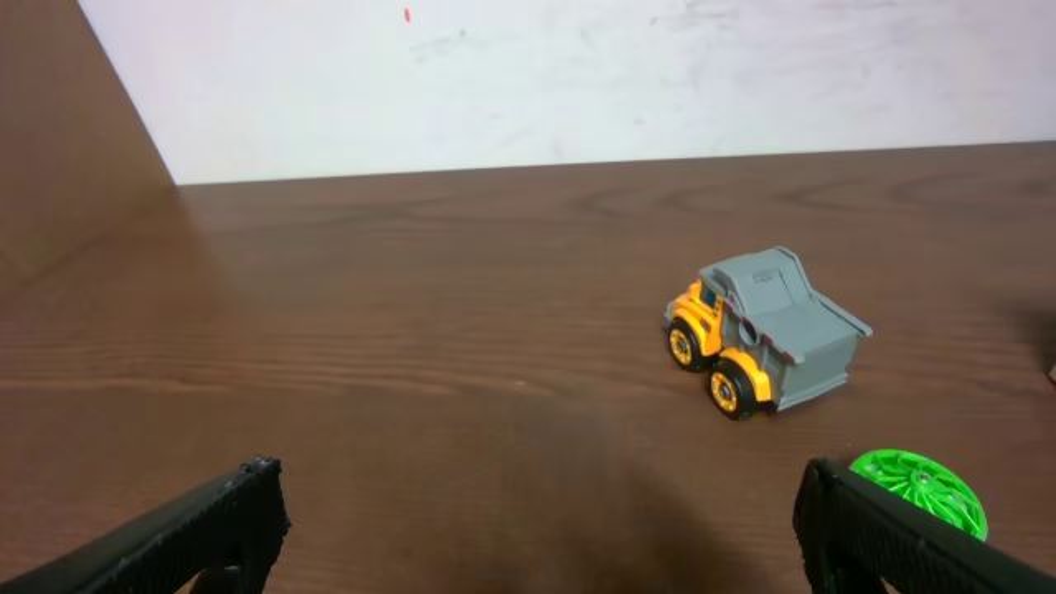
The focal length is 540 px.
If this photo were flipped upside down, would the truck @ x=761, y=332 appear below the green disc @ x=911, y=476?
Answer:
Yes.
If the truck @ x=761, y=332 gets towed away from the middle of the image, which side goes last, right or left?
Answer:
Left.
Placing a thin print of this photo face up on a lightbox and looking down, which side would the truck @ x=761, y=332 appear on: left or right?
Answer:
Right.
